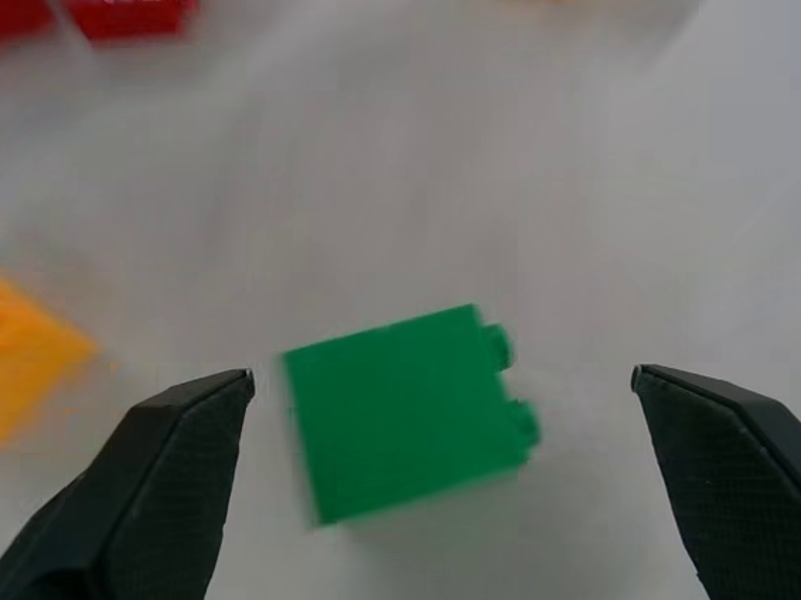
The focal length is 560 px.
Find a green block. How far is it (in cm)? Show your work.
Pixel: (406, 412)
Opposite edges: (299, 439), (504, 385)
Span in the image = sqrt((504 - 299)**2 + (439 - 385)**2) = 212 px
True span ~ 3.8 cm
Depth = focal length * true span / span in the image = 560 * 3.8 / 212 = 10.0 cm
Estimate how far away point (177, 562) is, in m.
0.068
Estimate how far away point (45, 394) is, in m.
0.130
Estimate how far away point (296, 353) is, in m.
0.107
